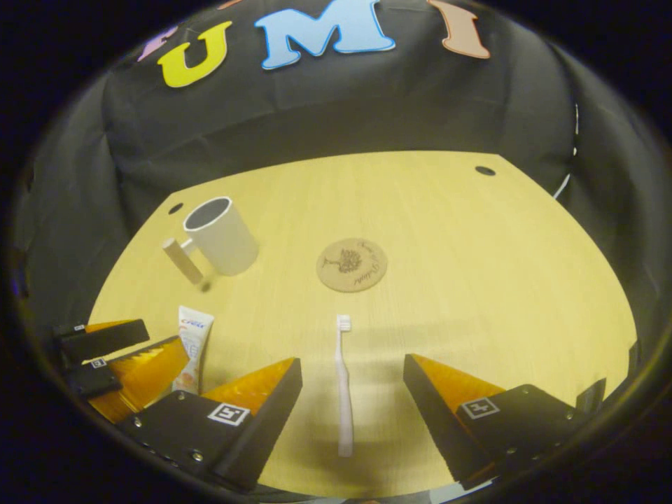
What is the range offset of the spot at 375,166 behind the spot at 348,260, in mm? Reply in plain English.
The range offset of the spot at 375,166 beyond the spot at 348,260 is 213 millimetres.
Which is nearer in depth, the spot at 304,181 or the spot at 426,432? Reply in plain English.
Checking the spot at 304,181 against the spot at 426,432, the one with less depth is the spot at 426,432.
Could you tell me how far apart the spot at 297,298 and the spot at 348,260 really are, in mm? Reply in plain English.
The distance of the spot at 297,298 from the spot at 348,260 is about 89 millimetres.
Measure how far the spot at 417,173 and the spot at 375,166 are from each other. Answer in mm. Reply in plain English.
Straight-line distance, the spot at 417,173 to the spot at 375,166: 108 millimetres.
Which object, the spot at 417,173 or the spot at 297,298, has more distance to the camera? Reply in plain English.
Of the spot at 417,173 and the spot at 297,298, the one sitting further away is the spot at 417,173.
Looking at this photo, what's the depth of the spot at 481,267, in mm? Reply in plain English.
The camera is separated from the spot at 481,267 by 258 millimetres.
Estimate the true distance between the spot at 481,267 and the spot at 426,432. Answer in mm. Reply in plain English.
The segment joining the spot at 481,267 and the spot at 426,432 has a length of 234 millimetres.
